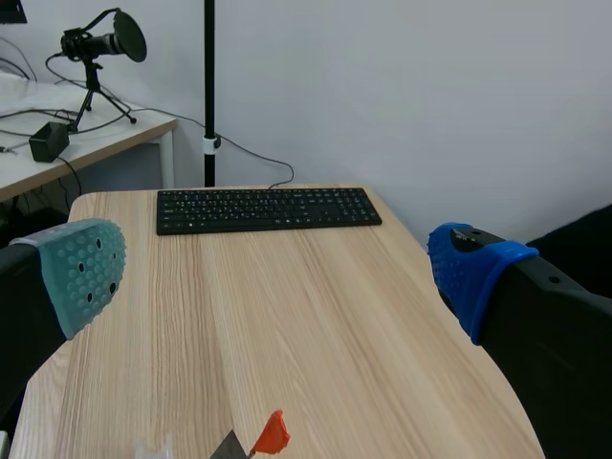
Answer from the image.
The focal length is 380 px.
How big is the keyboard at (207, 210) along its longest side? roughly 407 millimetres
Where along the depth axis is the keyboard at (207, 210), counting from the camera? roughly 664 millimetres
